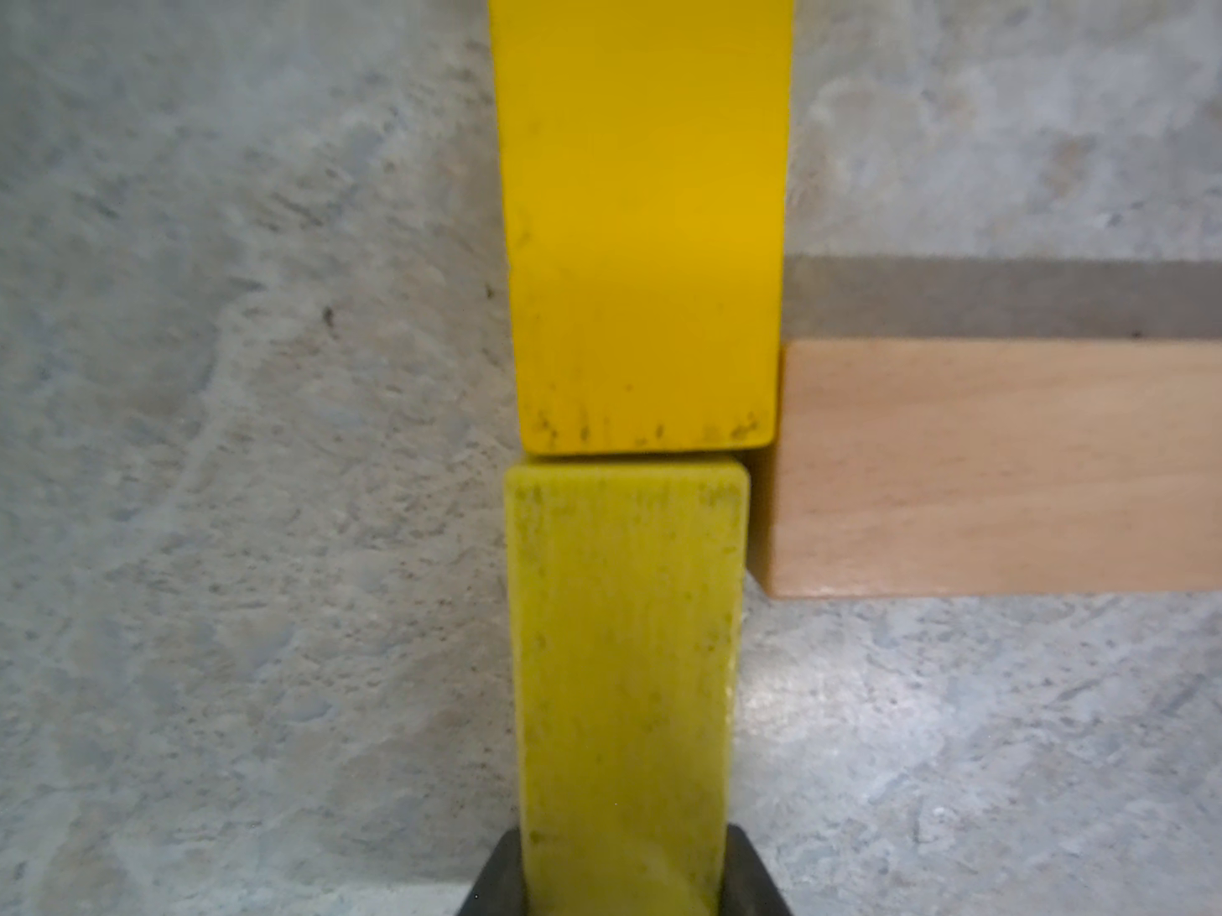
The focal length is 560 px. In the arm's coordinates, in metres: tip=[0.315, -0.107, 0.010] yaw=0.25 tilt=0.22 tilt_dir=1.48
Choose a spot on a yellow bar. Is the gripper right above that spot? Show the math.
Yellow bar: at (623, 652)
Going straight down, the gripper lands at: (626, 845)
Offset right in the picture ≈ -0.002 m
Offset up in the picture ≈ 0.042 m
Picture right, in the arm's axes = (cos(yaw), sin(yaw)) = (cos(0.25), sin(0.25)) = (0.969, 0.247)
Picture up, in the arm's axes = (-sin(yaw), cos(yaw)) = (-0.247, 0.969)
Move = offset right × picture right + offset up × picture up = -0.002 × (0.969, 0.247) + 0.042 × (-0.247, 0.969) = (-0.012, 0.040) m
Goal = tip + move = (0.315, -0.107) + (-0.012, 0.040) = (0.303, -0.067) m
Length of the move = √((-0.012)² + 0.040²) = 0.042 m
Lined up (within 0.02 m)? 0.042 ≥ 0.02, so no
